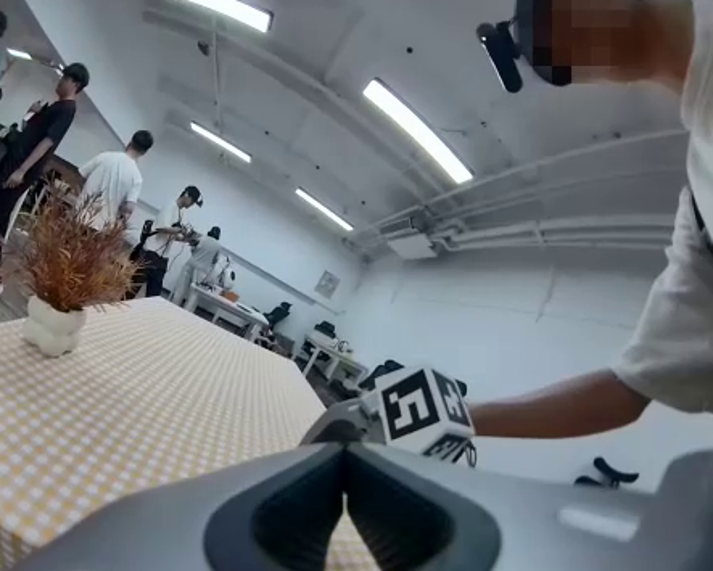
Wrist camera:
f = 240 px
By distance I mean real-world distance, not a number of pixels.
Input: I'd like to know the distance between pixel (382, 362) and pixel (419, 214).
Output: 7.7 feet
Input: Which object has the greater depth, pixel (382, 362) or pixel (498, 256)?
Output: pixel (382, 362)
Input: Pixel (216, 127) vs pixel (288, 106): is the first one farther from the camera? Reply YES or NO.
Output: YES
Input: Based on this photo, what's the distance between pixel (313, 156) and pixel (498, 256)?
Output: 10.8 feet
Input: Which would the camera see as farther away: pixel (419, 214) or pixel (359, 299)?
Output: pixel (359, 299)
